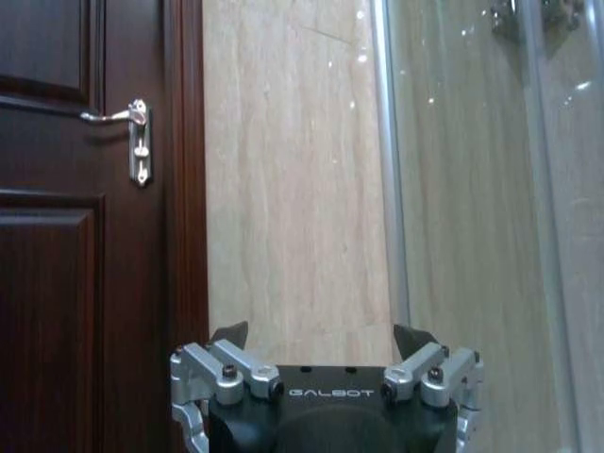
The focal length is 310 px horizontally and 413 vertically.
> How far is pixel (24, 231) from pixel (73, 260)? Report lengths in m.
Around 0.087 m.
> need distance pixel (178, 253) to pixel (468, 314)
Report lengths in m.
Around 0.848 m.
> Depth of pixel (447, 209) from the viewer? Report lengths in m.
Around 0.951 m.
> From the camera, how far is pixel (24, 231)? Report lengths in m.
Around 0.582 m.
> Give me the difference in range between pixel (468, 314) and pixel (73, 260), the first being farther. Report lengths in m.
Around 0.336 m.
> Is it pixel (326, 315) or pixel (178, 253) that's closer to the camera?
Pixel (178, 253).
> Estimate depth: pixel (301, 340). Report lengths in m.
Around 0.693 m.
